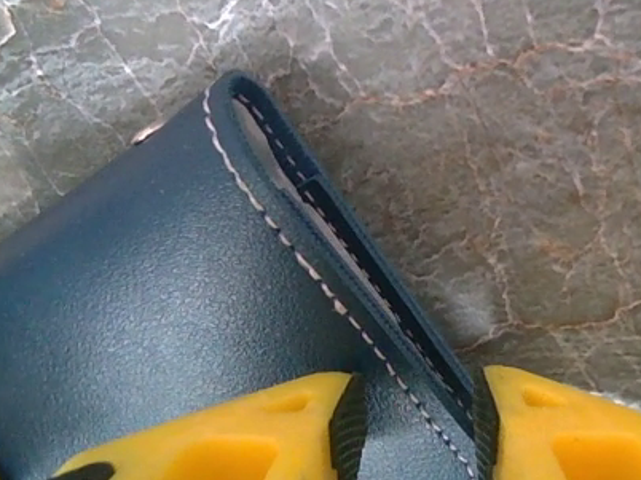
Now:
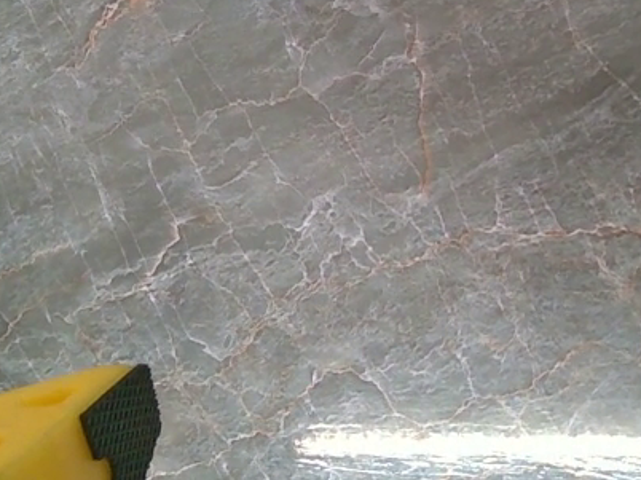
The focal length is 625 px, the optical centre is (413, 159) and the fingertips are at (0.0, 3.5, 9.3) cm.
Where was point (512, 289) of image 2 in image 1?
[606, 160]
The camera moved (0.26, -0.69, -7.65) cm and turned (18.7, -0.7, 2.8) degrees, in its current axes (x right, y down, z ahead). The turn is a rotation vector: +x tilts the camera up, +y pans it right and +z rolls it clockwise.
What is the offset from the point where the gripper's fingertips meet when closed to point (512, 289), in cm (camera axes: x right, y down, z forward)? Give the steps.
Same point in image 1: (606, 160)
Lens distortion: small
With the camera's turn undone = (606, 160) rotated by (-18.7, 0.7, -2.8) degrees = (630, 361)
Shift in x = 630 - 512 = 118 px
Pixels from centre = 630 - 413 = 217 px
Depth = (focal length * move right - pixels from centre * move ahead) / shift = (625 * 0.26 - 217 * (-7.65)) / 118 = (162.5 - (-1660.05)) / 118 = 1822.55 / 118 = 15.4 cm
Right of the camera = (x - centre x) * depth / focal length = (512 - 413) * 15.4 / 625 = 2.4 cm
Down from the camera = (y - centre y) * depth / focal length = (289 - 159) * 15.4 / 625 = 3.2 cm
Offset = (right, down, depth) - fingertips = (2.4, 3.2, 15.4) - (0.0, 3.5, 9.3) = (2.4, -0.3, 6.1) cm
Between the fingers? no
